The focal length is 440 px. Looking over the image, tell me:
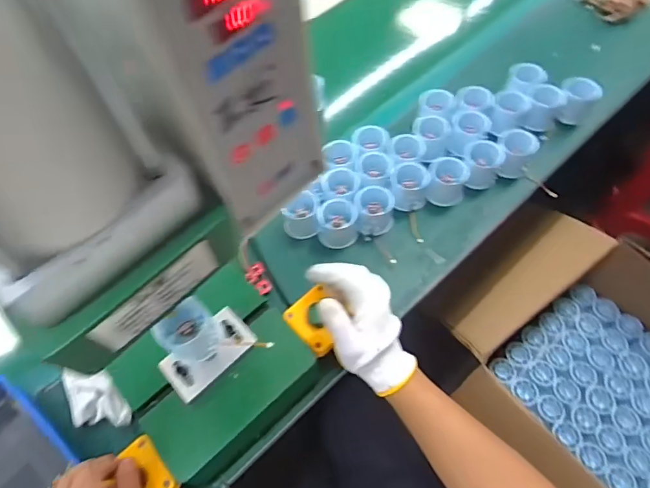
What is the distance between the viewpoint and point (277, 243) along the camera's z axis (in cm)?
66.6

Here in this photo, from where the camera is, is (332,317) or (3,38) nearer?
(3,38)

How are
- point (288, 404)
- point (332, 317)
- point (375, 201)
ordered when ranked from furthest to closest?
point (375, 201)
point (288, 404)
point (332, 317)

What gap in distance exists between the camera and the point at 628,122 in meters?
1.389

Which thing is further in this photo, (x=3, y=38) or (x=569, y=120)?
(x=569, y=120)

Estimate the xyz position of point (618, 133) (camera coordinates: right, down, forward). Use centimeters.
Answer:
(92.2, -34.9, 143.1)

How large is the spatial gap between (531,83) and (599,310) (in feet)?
2.092

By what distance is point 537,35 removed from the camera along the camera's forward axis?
3.060 feet

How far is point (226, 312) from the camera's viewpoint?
0.526m

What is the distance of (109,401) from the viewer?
538 millimetres

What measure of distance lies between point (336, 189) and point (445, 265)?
0.625 feet

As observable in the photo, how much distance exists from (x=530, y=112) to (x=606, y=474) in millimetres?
743

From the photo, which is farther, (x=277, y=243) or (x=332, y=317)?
(x=277, y=243)

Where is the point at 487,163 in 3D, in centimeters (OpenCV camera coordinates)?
(24.4, -12.1, 67.6)

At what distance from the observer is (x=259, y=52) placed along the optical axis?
0.222m

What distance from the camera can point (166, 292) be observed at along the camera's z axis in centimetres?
25.9

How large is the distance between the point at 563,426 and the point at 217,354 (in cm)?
82.3

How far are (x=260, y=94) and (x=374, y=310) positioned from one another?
31.4cm

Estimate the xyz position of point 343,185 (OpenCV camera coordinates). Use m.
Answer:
(0.027, -0.087, 0.660)

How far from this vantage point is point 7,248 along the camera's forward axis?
7.68 inches

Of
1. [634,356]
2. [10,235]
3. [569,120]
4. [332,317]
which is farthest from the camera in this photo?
[634,356]

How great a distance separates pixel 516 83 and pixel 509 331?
538mm

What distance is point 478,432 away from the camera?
488 millimetres
